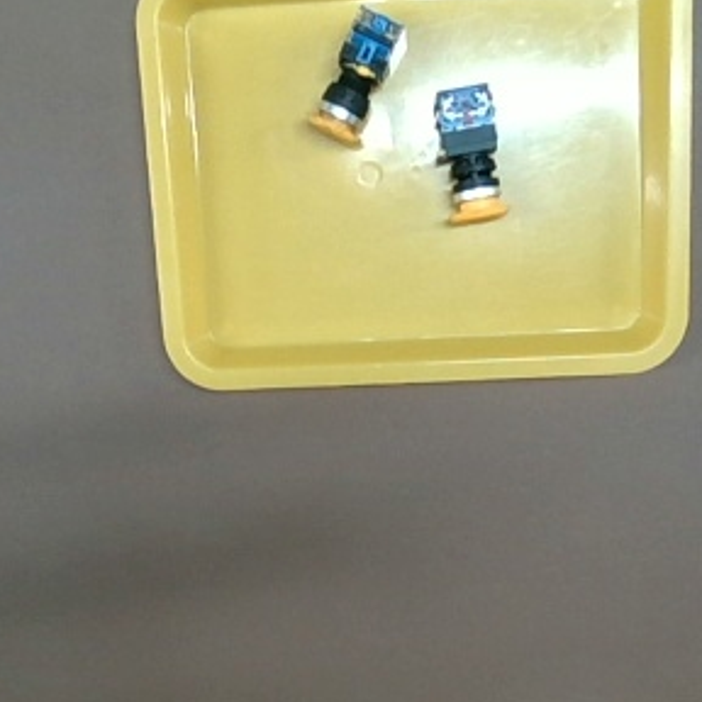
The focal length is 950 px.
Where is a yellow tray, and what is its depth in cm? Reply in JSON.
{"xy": [315, 264], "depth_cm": 62.0}
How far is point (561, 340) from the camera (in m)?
0.61
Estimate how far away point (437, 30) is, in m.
0.59
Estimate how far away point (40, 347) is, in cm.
64.2
